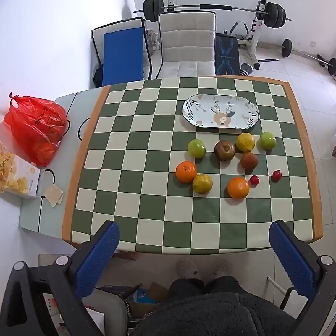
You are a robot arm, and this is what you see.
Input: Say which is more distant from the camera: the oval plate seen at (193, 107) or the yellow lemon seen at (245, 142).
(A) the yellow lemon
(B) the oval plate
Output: (B)
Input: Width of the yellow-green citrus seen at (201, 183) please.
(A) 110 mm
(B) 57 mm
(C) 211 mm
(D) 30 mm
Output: (B)
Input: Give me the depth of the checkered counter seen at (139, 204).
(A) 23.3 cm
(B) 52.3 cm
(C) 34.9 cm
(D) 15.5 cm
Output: (B)
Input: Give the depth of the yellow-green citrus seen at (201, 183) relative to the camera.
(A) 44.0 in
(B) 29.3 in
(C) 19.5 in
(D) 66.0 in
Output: (C)
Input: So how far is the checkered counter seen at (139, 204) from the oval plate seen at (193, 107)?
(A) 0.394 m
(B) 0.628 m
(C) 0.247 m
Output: (A)
